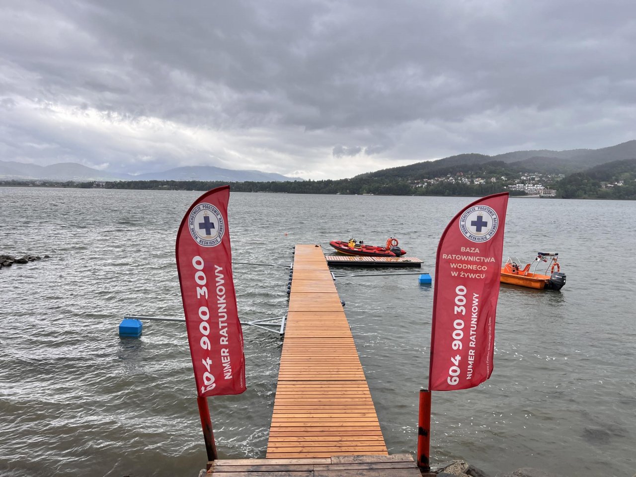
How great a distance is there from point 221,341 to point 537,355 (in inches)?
468

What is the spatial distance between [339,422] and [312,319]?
5813mm

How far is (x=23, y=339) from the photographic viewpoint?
41.2 feet

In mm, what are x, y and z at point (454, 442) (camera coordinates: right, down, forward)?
(2908, 4343, 8055)

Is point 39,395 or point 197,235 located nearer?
point 197,235

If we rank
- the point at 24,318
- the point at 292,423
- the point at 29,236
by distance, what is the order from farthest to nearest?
the point at 29,236 > the point at 24,318 > the point at 292,423

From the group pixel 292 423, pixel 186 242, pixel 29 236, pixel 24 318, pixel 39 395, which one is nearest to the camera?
pixel 186 242

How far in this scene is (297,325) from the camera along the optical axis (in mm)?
11961

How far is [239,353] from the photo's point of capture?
5.04 meters

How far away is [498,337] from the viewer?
1409 cm

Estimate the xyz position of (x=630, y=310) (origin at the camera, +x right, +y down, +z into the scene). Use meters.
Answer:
(14.86, 3.42, 18.05)

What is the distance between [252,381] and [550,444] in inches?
281

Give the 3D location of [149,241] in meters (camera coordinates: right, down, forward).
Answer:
(-16.47, 0.27, 37.03)

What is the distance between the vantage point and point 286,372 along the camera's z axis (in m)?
8.80

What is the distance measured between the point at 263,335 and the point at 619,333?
1392 centimetres

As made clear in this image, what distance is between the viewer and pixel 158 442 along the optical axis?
7.80m

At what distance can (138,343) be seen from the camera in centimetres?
1262

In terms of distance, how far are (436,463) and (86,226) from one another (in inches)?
2047

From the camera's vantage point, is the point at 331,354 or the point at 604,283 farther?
the point at 604,283

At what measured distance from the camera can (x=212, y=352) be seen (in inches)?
192

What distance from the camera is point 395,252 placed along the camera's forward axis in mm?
29875

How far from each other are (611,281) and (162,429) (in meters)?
27.4
